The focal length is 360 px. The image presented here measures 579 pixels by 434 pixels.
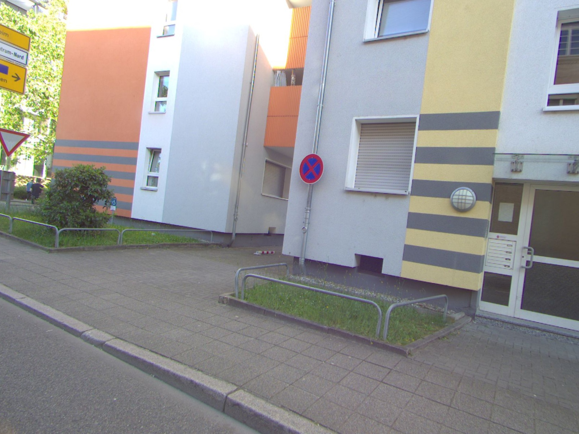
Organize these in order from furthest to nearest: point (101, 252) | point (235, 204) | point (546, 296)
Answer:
point (235, 204) > point (101, 252) > point (546, 296)

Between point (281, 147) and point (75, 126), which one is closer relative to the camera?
point (281, 147)

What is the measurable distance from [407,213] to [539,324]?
262 cm

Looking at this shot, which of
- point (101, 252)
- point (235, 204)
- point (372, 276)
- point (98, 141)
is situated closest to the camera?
point (372, 276)

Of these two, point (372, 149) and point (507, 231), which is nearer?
point (507, 231)

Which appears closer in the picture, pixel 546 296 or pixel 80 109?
pixel 546 296

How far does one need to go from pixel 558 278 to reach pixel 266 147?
33.7ft

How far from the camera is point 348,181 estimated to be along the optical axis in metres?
6.89

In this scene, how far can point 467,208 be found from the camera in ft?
18.4

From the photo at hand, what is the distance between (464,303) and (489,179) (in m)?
1.99

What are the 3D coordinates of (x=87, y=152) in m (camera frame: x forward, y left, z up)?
(15.69, 8.42, 2.61)

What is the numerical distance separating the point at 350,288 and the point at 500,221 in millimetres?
2867

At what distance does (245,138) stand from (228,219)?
2697 millimetres

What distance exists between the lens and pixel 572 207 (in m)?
6.46

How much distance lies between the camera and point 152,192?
1374cm

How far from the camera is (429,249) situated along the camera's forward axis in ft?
19.4

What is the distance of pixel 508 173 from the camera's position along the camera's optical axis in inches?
213

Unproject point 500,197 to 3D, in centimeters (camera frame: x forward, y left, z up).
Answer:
(578, -355, 32)

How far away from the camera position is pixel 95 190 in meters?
9.42

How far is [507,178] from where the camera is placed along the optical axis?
213 inches

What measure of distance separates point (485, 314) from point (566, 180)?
2.31 metres

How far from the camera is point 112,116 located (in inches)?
593

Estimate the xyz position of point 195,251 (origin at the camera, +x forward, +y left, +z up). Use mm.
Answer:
(10773, 2767, -983)
